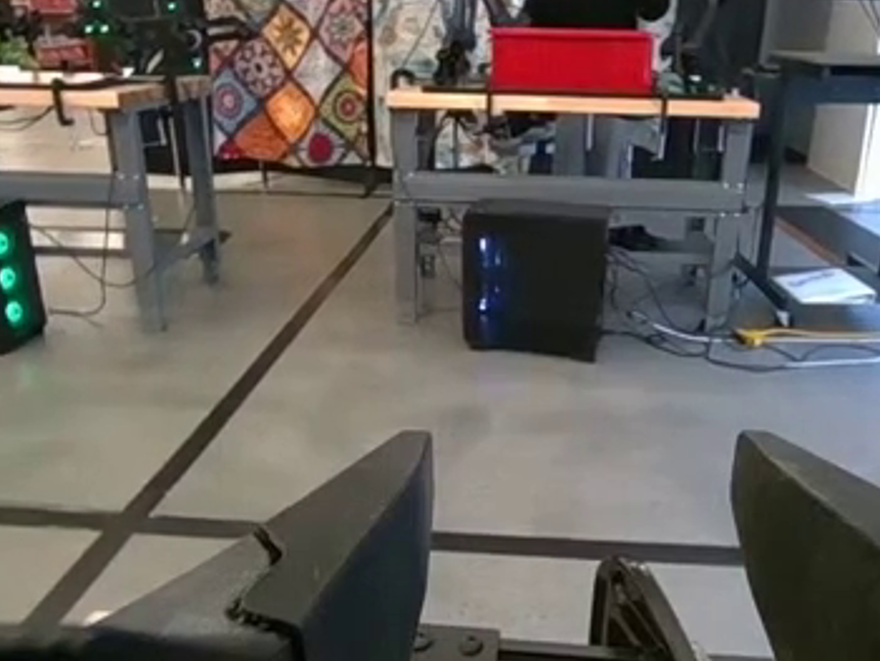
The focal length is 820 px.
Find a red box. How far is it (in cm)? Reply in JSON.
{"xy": [549, 61], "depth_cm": 267.2}
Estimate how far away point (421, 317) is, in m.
3.122
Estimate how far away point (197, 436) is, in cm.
219.2
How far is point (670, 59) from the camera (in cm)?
315.6
